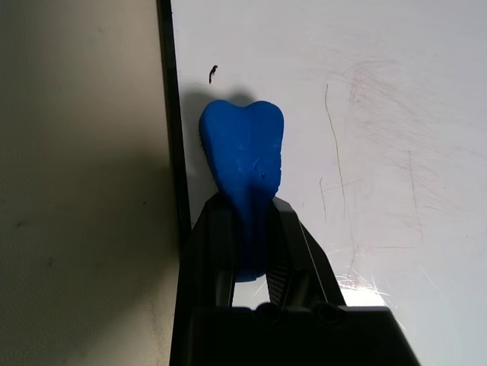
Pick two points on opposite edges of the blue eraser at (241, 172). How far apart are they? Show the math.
Actual size ~ 6.8 cm
Edge pixels: (241, 107), (241, 280)
Apparent size = 280 - 107 = 173 px
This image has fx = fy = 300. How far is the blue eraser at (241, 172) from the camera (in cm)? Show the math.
Depth = focal length * actual size / apparent size = 300 * 6.8 / 173 = 11.8 cm
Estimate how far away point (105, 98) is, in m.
0.129
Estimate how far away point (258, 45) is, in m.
0.147
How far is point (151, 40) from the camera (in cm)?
13.5
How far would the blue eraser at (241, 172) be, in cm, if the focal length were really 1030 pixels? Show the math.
Depth = focal length * actual size / apparent size = 1030 * 6.8 / 173 = 40.5 cm
